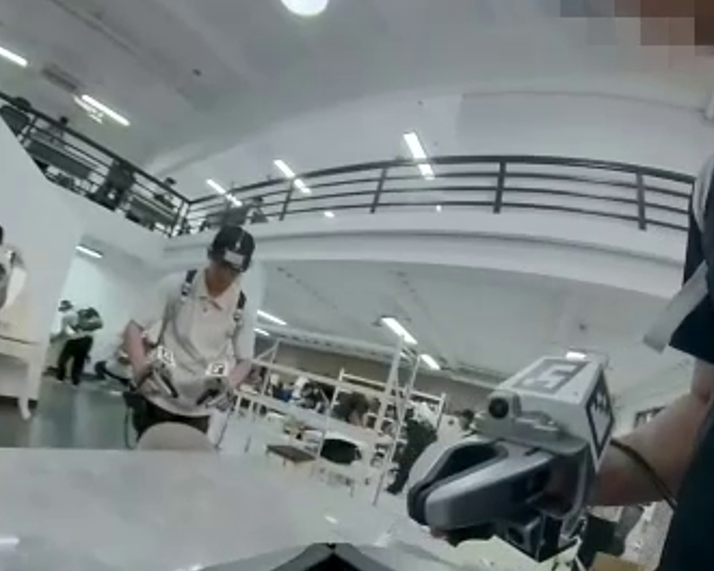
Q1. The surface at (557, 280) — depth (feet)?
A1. 7.8 feet

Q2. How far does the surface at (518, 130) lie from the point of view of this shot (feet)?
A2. 11.3 feet

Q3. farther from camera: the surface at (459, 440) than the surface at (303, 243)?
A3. Nope

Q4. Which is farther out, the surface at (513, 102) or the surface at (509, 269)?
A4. The surface at (513, 102)

